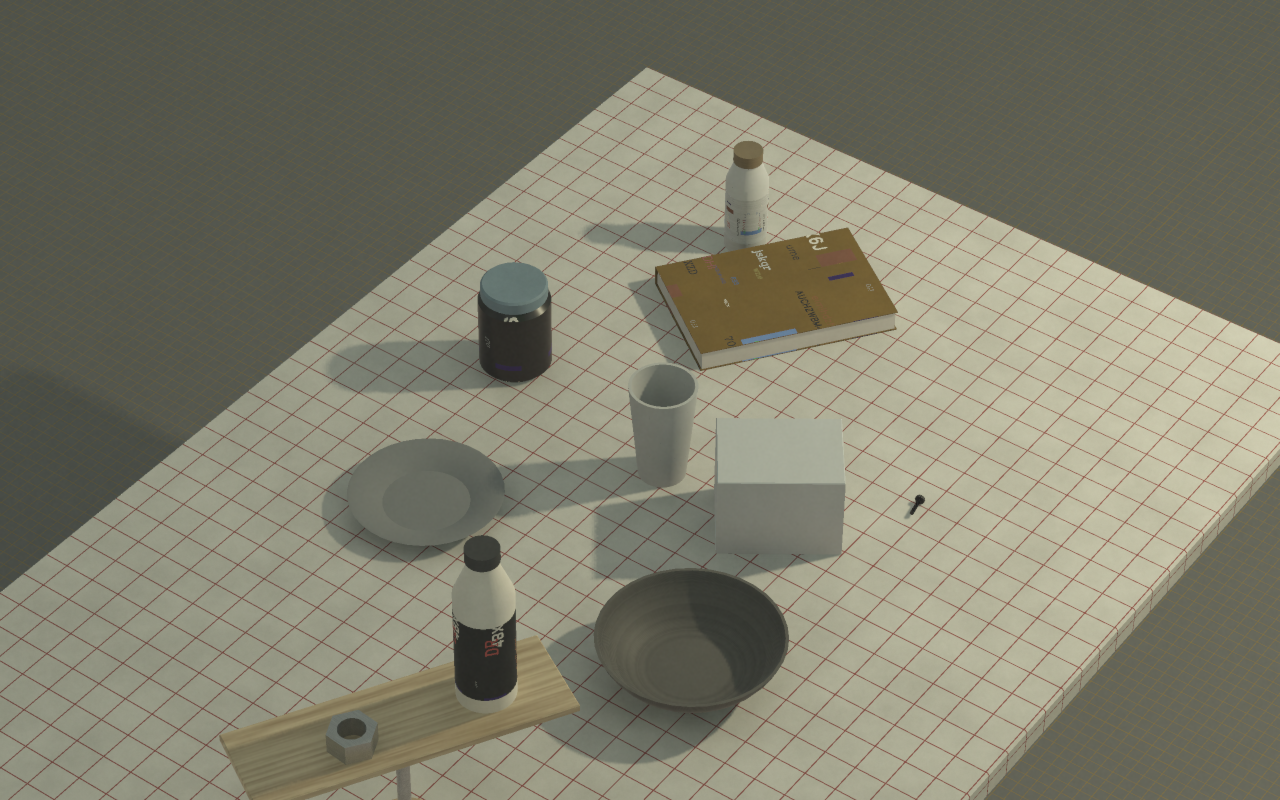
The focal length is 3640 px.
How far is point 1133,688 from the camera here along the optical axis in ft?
13.684

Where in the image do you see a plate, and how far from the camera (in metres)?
(425, 492), 3.442 metres

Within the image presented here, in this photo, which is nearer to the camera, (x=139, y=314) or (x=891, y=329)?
(x=891, y=329)

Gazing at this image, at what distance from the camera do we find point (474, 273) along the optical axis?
3692mm

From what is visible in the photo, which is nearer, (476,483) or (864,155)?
(476,483)

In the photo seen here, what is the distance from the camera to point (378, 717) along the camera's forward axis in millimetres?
3040

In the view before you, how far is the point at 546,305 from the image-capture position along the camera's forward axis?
352.4cm

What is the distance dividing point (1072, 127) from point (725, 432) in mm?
1714

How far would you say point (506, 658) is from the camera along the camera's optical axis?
301.2cm

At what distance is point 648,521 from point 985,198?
5.070 ft

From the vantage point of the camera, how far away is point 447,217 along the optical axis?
481.0 centimetres

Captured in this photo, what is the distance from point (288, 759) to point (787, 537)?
589 mm

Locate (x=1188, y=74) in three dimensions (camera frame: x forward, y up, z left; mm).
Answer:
(5059, 452, -762)

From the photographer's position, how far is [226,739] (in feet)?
9.909

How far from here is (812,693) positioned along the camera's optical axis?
128.10 inches

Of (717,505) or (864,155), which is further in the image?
(864,155)

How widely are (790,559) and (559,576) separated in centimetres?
21.5

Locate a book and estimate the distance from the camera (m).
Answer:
[775, 298], 3.630 m

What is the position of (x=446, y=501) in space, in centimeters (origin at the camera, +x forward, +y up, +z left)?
(343.3, -9.6, 18.2)
